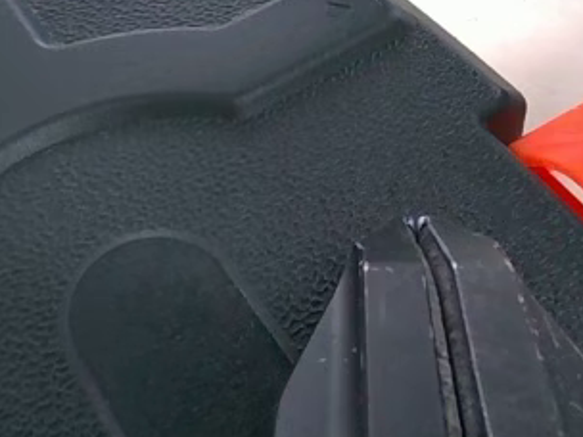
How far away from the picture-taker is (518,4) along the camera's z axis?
0.206m

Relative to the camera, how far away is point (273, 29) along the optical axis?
0.118 m

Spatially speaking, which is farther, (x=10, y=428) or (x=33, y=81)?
(x=33, y=81)

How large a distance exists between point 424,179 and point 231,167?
0.027 metres

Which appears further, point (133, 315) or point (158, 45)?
point (158, 45)

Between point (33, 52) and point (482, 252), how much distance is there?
0.234 ft

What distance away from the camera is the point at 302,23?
0.391 feet

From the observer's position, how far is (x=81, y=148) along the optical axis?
0.107 meters

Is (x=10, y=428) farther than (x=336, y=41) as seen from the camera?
No

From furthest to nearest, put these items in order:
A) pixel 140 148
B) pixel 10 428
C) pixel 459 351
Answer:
1. pixel 140 148
2. pixel 10 428
3. pixel 459 351

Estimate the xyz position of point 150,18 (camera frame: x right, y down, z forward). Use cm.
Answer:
(-2.2, -3.1, 12.0)

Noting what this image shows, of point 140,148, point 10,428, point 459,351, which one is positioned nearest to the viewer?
point 459,351

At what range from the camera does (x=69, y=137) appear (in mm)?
107

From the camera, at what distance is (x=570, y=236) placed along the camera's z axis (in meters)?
0.102

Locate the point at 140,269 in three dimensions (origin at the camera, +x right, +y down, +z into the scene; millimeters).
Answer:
(-18, 6, 97)

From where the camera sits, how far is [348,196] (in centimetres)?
10.4

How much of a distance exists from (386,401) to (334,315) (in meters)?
0.017

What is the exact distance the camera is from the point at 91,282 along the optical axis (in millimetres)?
95

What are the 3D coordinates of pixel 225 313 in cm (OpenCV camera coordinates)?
(-0.8, 1.2, 9.4)

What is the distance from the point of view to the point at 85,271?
9.6cm
